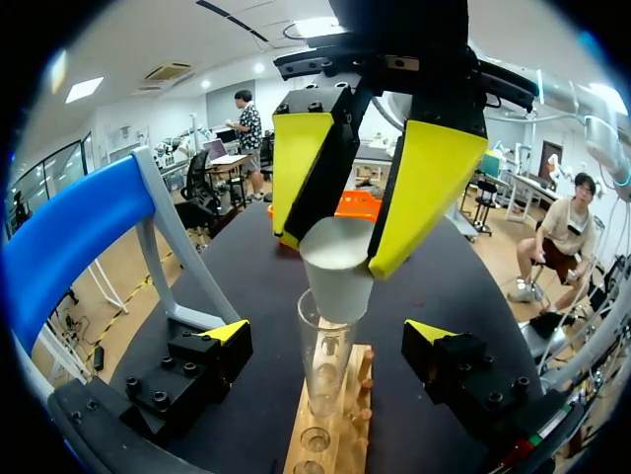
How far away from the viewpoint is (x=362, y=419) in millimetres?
129

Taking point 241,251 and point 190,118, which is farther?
point 190,118

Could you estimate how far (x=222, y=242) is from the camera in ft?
1.60

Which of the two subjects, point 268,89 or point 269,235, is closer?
point 269,235

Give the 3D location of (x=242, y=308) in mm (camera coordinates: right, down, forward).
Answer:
(-138, 102, 317)

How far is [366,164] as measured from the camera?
157.9cm

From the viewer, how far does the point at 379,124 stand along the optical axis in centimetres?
423.7

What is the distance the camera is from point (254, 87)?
4007mm

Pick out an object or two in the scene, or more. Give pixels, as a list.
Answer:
- white stopper (337, 270)
- glass tube (324, 360)

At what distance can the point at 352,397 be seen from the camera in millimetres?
188

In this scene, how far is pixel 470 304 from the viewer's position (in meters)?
0.31

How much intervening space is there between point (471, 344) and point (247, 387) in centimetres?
25.0

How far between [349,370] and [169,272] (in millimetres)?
1989

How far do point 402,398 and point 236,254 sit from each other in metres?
0.42

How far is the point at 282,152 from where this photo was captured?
0.289 ft

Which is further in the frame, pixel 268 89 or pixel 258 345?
pixel 268 89

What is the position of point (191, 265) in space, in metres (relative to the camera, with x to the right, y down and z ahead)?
(-0.148, 0.020, 0.197)

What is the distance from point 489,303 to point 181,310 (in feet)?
1.84
